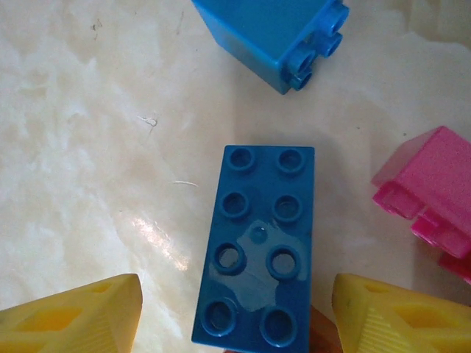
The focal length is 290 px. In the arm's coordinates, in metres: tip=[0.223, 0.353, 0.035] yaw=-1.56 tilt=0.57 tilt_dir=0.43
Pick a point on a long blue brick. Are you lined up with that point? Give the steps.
Long blue brick: pixel (257, 251)
Spot straight below the gripper: (237, 288)
Offset right in the picture ≈ 0.008 m
Offset up in the picture ≈ 0.014 m
Picture right, in the arm's axes = (cos(yaw), sin(yaw)) = (cos(-1.56), sin(-1.56)) = (0.011, -1.000)
Picture up, in the arm's axes = (-sin(yaw), cos(yaw)) = (1.000, 0.011)
Move = offset right × picture right + offset up × picture up = 0.008 × (0.011, -1.000) + 0.014 × (1.000, 0.011) = (0.014, -0.008) m
New position = tip + move = (0.223, 0.353) + (0.014, -0.008) = (0.237, 0.345) m
Length of the move = √(0.014² + (-0.008)²) = 0.016 m
Lined up (within 0.02 m)? 0.016 < 0.02, so yes
